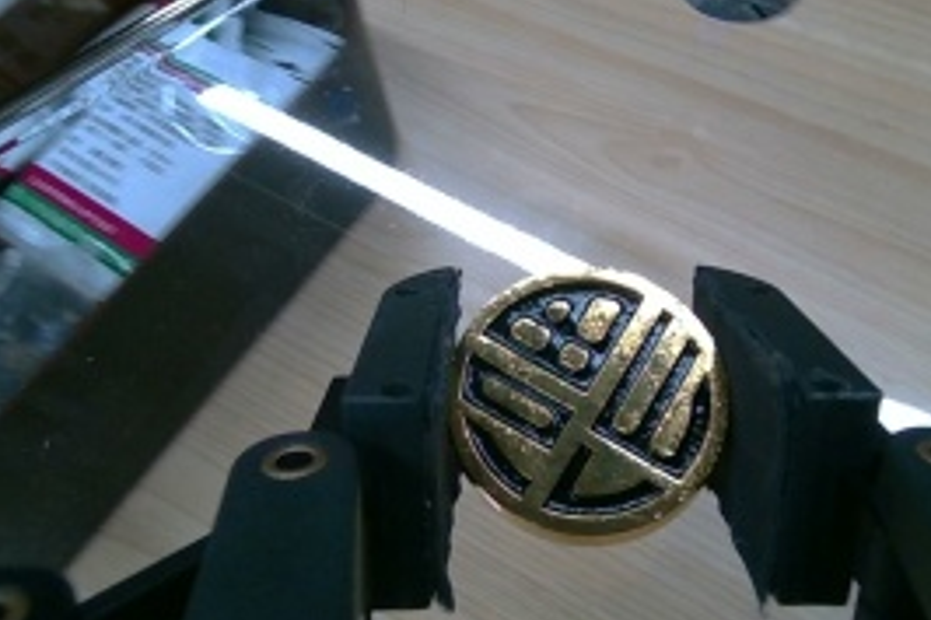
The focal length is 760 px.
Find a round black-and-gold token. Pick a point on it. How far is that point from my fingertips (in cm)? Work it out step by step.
Where the fingertips would meet: at (569, 331), depth ≈ 11.2 cm
Round black-and-gold token: at (589, 394), depth ≈ 8.8 cm
Forward = object depth − fingertip depth = 8.8 − 11.2 = -2.4 cm
Right of the fingertips ≈ 0.0 cm
Down from the fingertips ≈ 0.6 cm
Distance = √(forward² + right² + down²) = √((-2.4)² + 0.0² + 0.6²) = 2.5 cm
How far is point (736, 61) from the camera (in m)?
0.289
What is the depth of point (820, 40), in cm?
29.2
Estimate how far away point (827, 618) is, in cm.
19.4
